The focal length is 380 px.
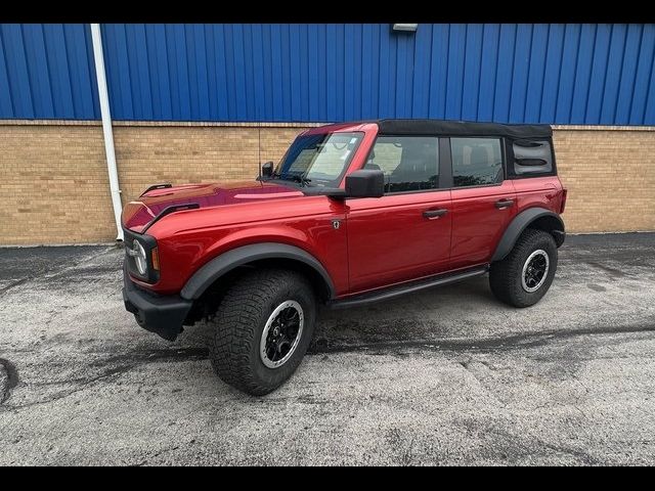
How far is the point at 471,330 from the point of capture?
12.1 ft

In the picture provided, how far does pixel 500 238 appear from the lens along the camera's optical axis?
12.8 ft

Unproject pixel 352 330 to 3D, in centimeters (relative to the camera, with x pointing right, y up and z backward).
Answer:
(24, -83, -371)

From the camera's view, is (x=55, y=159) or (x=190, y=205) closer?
(x=190, y=205)

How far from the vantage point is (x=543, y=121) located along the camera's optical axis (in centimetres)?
762

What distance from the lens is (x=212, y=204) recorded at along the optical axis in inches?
103

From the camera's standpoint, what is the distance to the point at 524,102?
7500mm

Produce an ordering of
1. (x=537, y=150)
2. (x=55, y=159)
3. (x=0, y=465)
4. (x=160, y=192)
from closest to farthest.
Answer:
(x=0, y=465)
(x=160, y=192)
(x=537, y=150)
(x=55, y=159)

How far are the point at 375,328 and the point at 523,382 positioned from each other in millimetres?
1351

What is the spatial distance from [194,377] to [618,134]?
9129mm

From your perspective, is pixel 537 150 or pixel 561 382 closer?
pixel 561 382

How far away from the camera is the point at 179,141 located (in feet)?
23.0

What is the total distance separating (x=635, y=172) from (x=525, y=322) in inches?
257

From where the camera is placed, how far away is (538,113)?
759 cm

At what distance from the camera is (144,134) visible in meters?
6.95

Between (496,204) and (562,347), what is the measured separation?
4.64 feet

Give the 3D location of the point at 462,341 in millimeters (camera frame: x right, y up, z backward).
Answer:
(1227, -872, -3498)

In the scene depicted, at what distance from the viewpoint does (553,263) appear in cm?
428

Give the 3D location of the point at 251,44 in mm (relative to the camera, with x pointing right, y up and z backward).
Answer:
(-1357, 3578, -6828)

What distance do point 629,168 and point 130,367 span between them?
9687mm

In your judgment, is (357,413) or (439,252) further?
(439,252)

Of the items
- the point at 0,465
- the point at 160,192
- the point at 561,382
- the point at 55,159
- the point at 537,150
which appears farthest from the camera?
the point at 55,159

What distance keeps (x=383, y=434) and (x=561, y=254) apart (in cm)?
578
